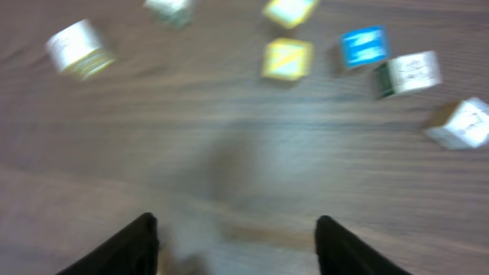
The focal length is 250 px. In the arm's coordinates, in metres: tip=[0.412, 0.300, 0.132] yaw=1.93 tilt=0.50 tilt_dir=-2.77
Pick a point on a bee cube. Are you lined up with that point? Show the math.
Bee cube: pixel (457, 129)
Spot straight below the gripper: (243, 184)
Gap right in the image ≈ 0.172 m
Gap up in the image ≈ 0.050 m
Image right, in the arm's axes = (cos(yaw), sin(yaw)) = (cos(1.93), sin(1.93)) = (-0.352, 0.936)
Image up, in the arm's axes = (-sin(yaw), cos(yaw)) = (-0.936, -0.352)
Move = gap right * image right + gap up * image up = 0.172 * (-0.352, 0.936) + 0.050 * (-0.936, -0.352) = (-0.107, 0.143) m
Target = tip + move = (0.412, 0.300) + (-0.107, 0.143) = (0.305, 0.443) m
Distance to move = sqrt((-0.107)^2 + 0.143^2) = 0.179 m
Lined up (within 0.02 m)? 0.179 >= 0.02, so no
